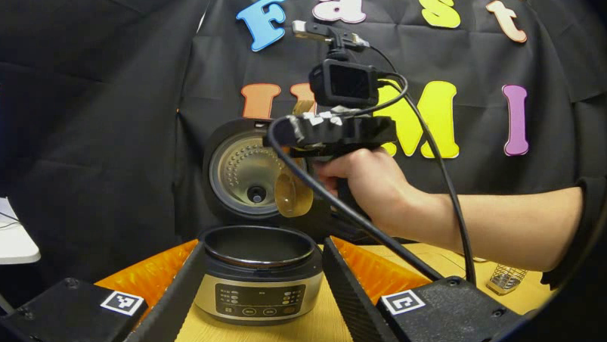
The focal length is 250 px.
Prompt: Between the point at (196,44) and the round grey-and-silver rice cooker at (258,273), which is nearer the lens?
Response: round grey-and-silver rice cooker at (258,273)

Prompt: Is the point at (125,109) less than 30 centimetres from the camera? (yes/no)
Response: No

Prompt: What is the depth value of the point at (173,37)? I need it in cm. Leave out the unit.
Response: 77.4

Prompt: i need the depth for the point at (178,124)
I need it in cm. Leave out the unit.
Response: 83.6

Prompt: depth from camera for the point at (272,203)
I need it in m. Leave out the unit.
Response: 0.473

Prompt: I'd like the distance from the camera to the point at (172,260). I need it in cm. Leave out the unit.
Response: 11.4

